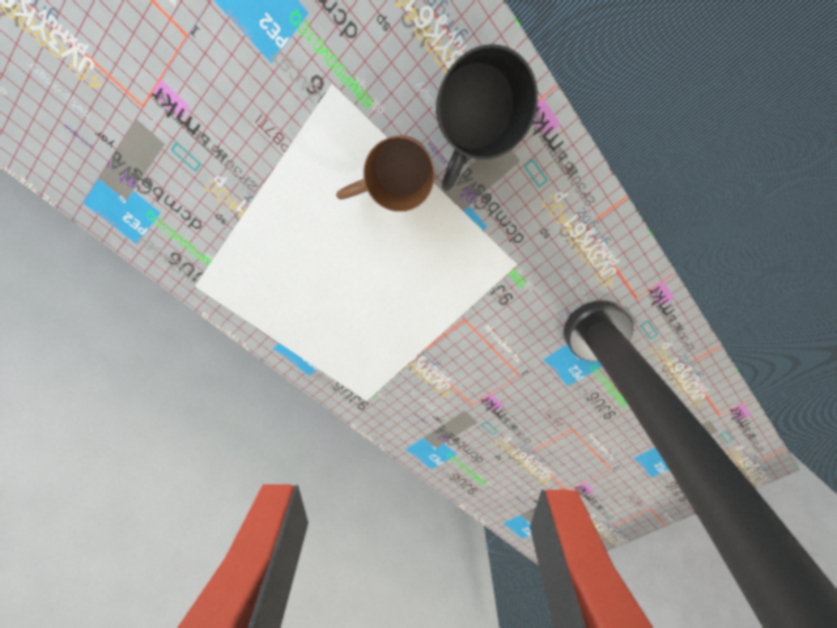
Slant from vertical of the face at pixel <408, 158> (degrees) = 90 deg
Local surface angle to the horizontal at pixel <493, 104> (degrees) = 0 deg
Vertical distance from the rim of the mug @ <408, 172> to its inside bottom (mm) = 74 millimetres
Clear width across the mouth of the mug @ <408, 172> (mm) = 68 millimetres
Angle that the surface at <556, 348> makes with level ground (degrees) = 0 deg
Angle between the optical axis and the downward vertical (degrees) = 28 deg
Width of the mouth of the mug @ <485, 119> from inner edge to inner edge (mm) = 85 millimetres
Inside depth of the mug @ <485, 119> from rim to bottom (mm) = 84 millimetres
